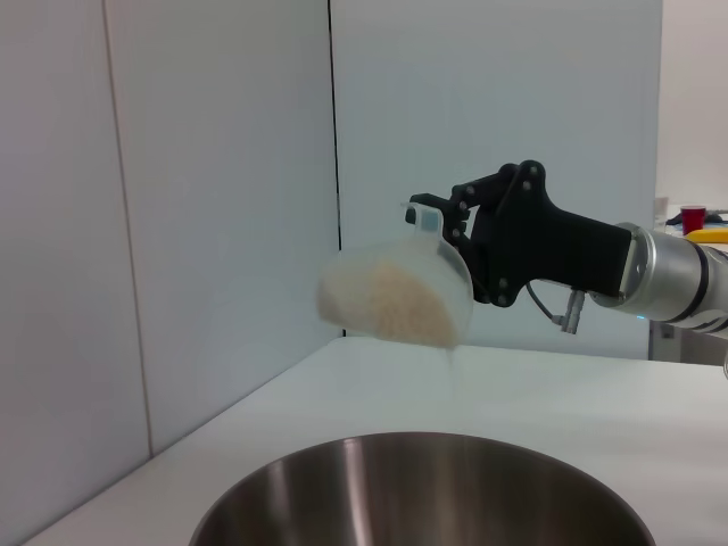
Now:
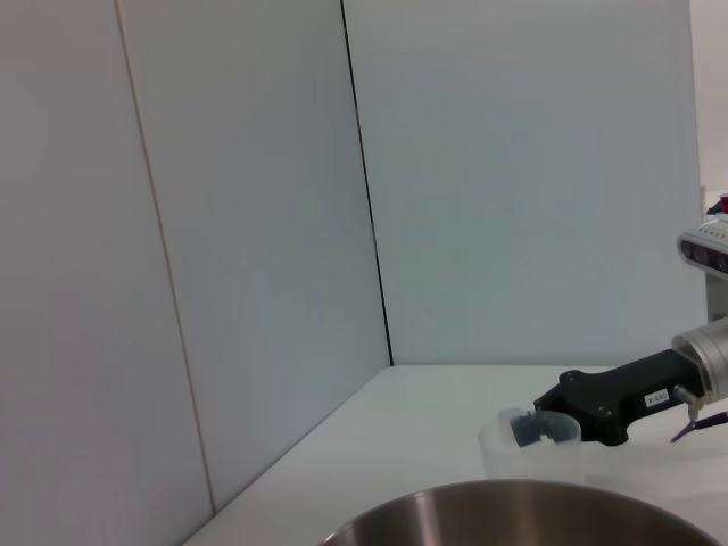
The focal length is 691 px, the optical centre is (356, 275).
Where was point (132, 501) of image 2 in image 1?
[69, 434]
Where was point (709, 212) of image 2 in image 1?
[668, 222]
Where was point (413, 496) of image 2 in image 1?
[342, 442]
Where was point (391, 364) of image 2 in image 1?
[342, 336]
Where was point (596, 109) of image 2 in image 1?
[561, 104]
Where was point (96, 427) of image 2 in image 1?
[38, 357]
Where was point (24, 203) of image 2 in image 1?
out of view
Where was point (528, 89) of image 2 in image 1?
[498, 77]
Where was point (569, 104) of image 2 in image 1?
[535, 96]
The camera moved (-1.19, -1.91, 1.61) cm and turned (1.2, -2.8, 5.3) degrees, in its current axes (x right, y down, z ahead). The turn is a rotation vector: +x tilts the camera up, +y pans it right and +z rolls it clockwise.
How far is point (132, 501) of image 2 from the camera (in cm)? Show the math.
In image 1: (69, 434)
Lens distortion: small
Without the rotation = (69, 434) rotated by (-1.2, 2.8, -5.3) degrees = (123, 470)
Parallax in y = 470 - 501 = -31 px
Pixels from centre = 470 - 275 = 195 px
Depth = (focal length * move down - pixels from centre * move ahead) / parallax = (691 * (-1.91) - 195 * 1.61) / (-31) = (-1319.81 - 313.95) / (-31) = -1633.76 / (-31) = 52.7 cm
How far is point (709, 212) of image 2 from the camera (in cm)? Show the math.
In image 1: (668, 222)
Lens distortion: small
Without the rotation = (668, 222) rotated by (-1.2, 2.8, -5.3) degrees = (703, 205)
Parallax in y = 205 - 212 = -7 px, too small to triangulate
Depth by eye ~ 209.0 cm
